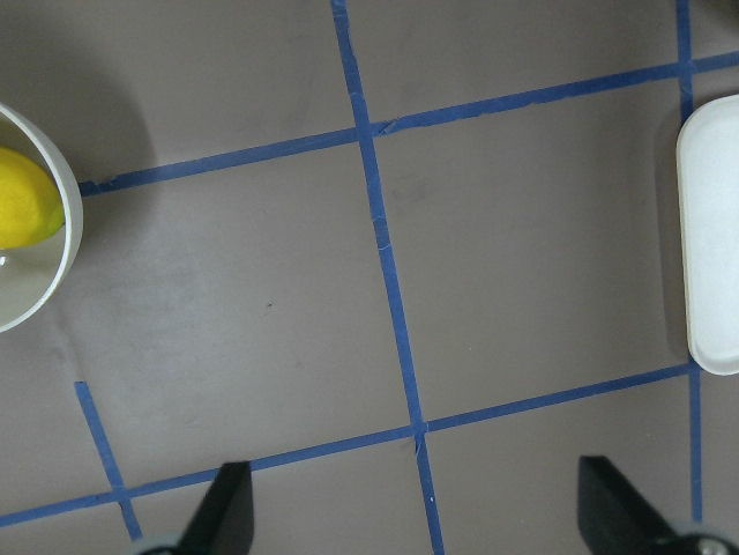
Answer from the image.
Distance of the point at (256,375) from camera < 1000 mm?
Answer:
Yes
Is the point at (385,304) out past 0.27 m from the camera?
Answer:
Yes
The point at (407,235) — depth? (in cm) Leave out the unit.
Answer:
39.9
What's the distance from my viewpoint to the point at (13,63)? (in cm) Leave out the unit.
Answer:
34.7
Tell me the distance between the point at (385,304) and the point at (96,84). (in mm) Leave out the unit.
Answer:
250
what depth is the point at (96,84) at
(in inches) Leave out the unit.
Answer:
14.0
